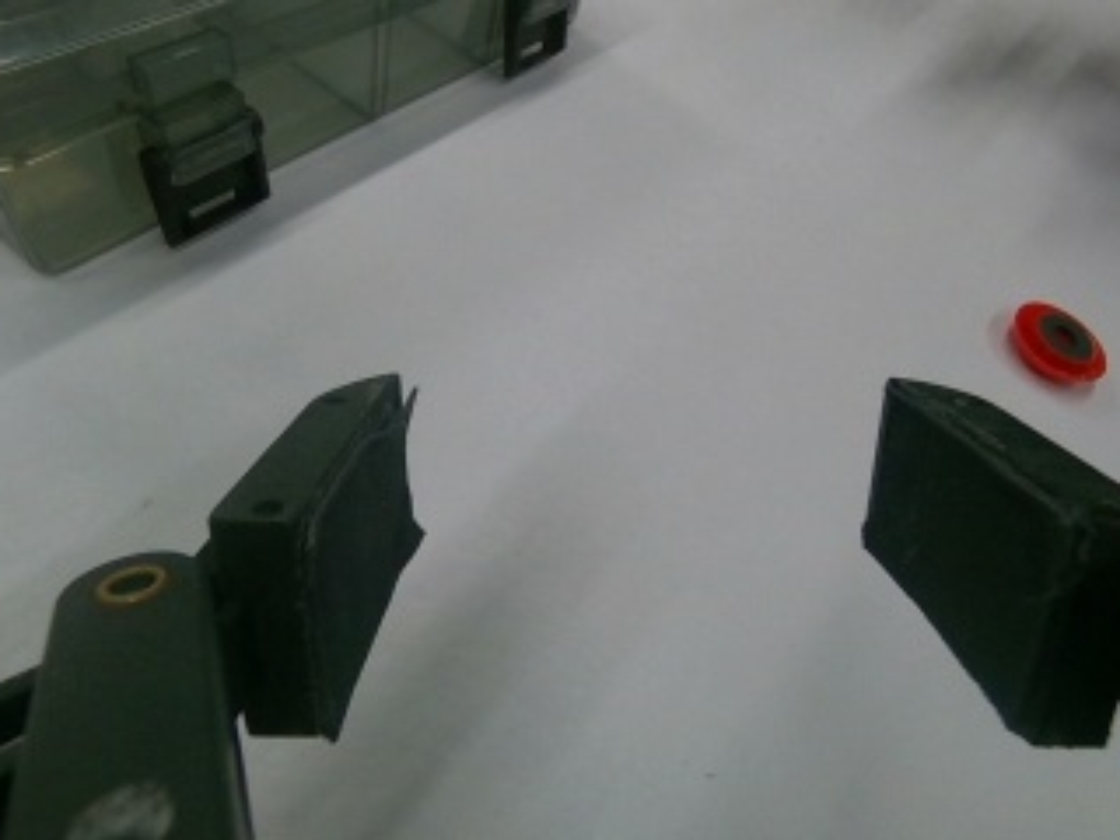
object length the latch at 204,173 = 3.8 centimeters.
required jaw opening for the latch at 204,173 = 2.5 centimeters.
farther from viewpoint the small red washer vs the box = The small red washer.
d(the box at 103,113, the latch at 204,173) = 2.2 centimeters.
